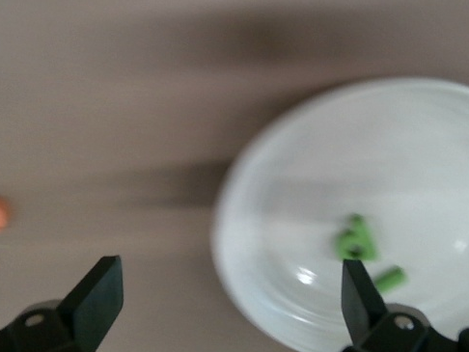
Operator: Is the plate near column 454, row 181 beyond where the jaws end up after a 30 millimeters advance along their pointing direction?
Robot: yes
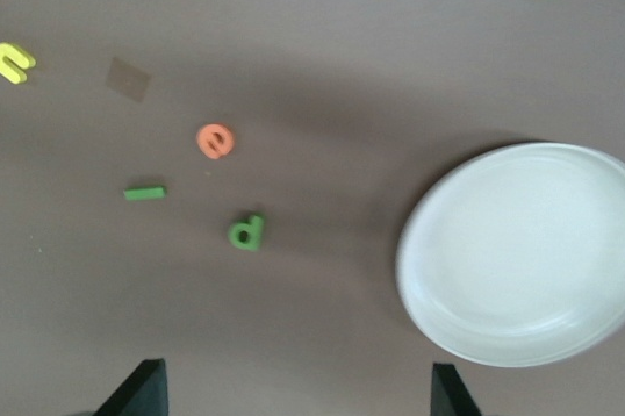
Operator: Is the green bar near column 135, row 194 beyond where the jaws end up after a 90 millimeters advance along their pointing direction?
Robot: yes
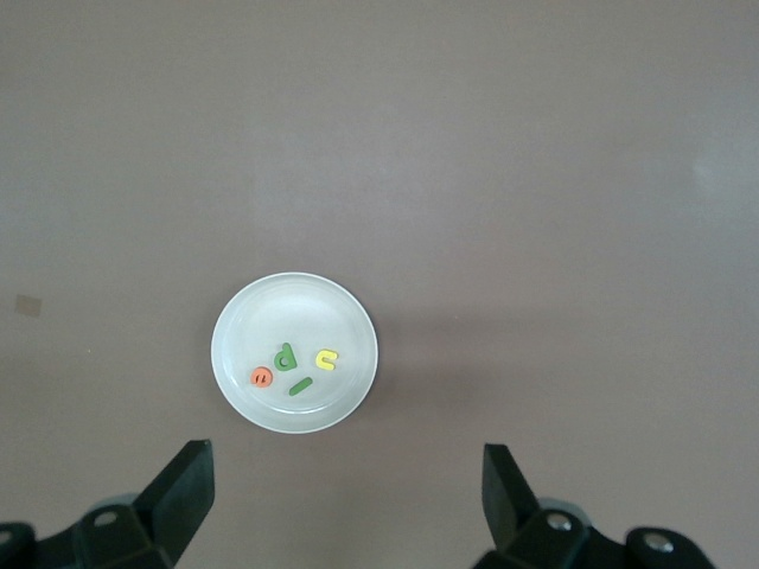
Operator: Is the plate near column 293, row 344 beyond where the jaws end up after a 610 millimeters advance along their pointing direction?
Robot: no
